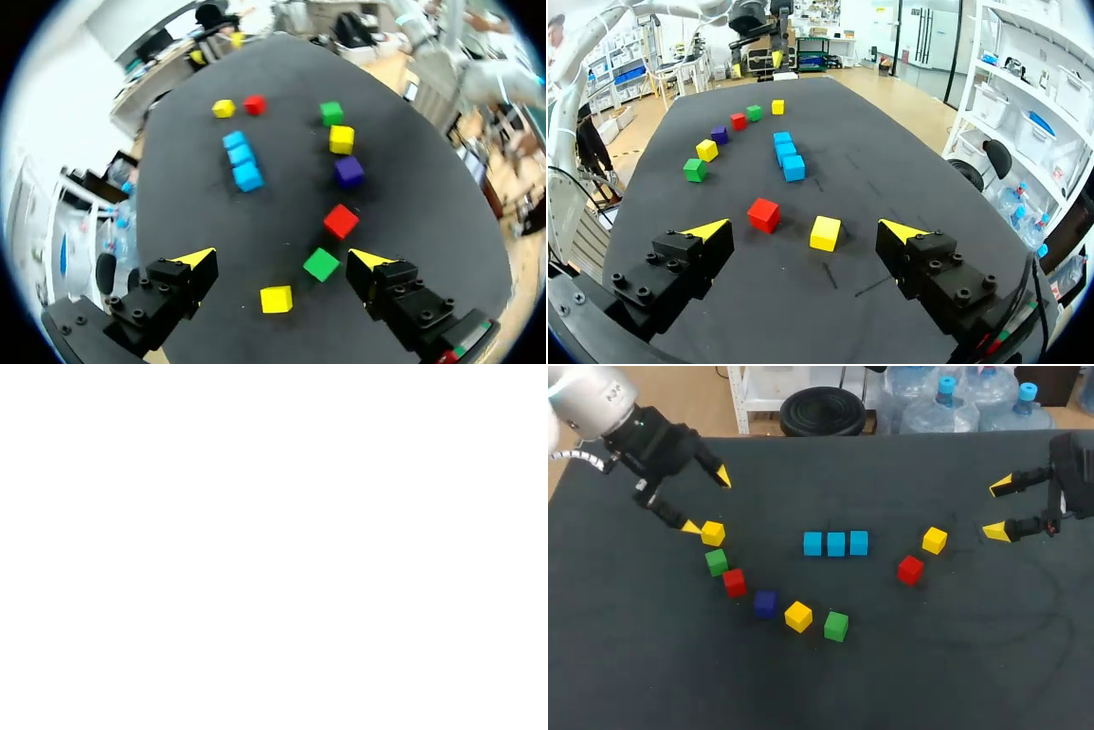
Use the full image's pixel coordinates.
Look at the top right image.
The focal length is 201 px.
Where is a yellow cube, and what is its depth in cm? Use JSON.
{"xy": [825, 233], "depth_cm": 21.4}
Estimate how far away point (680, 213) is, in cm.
25.1
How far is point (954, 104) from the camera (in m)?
2.831
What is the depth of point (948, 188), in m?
0.312
